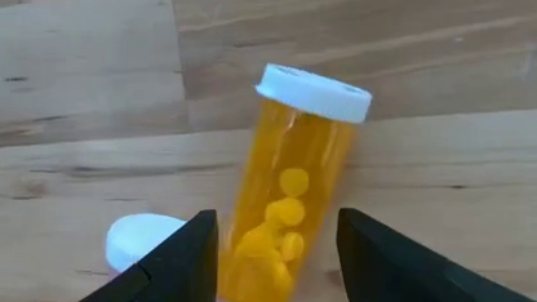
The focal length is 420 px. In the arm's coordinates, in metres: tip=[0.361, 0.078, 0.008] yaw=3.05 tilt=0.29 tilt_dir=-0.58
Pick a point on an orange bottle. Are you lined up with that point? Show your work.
Orange bottle: pixel (284, 212)
Where the gripper would land: (285, 224)
Offset right in the picture: about 0.001 m
Offset up in the picture: about 0.005 m
Picture right, in the arm's axes = (cos(yaw), sin(yaw)) = (cos(3.05), sin(3.05)) = (-0.996, 0.091)
Picture up, in the arm's axes = (-sin(yaw), cos(yaw)) = (-0.091, -0.996)
Move = offset right * picture right + offset up * picture up = 0.001 * (-0.996, 0.091) + 0.005 * (-0.091, -0.996) = (-0.001, -0.005) m
Target = tip + move = (0.361, 0.078) + (-0.001, -0.005) = (0.360, 0.073) m
Length of the move = sqrt((-0.001)^2 + (-0.005)^2) = 0.005 m
Lined up (within 0.02 m)? 0.005 < 0.02, so yes
